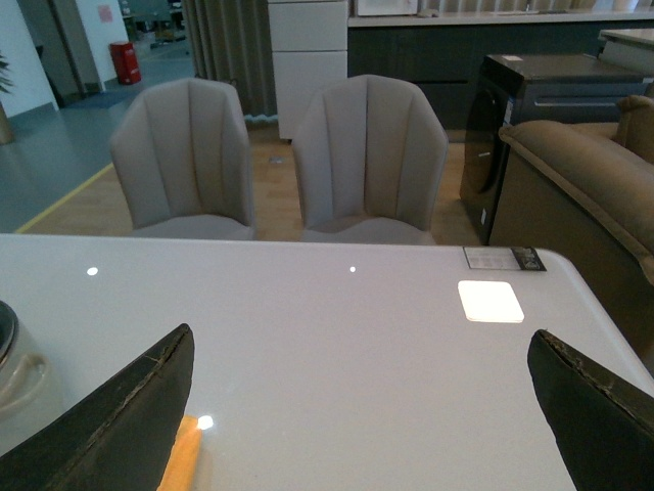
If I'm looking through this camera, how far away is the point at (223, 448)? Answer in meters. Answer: 0.446m
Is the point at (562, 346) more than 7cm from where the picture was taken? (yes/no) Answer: yes
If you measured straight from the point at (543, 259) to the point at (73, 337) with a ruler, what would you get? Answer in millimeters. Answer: 815mm
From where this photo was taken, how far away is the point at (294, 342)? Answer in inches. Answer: 23.4in
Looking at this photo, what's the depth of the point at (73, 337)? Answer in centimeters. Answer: 59.9cm
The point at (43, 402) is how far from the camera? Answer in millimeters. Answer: 392mm
